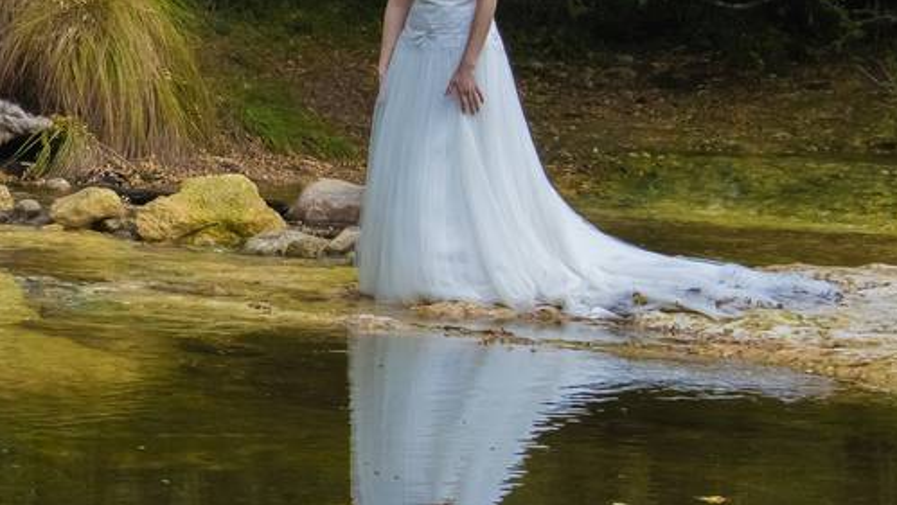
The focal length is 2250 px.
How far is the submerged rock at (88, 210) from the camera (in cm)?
1124.2
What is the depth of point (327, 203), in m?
12.070
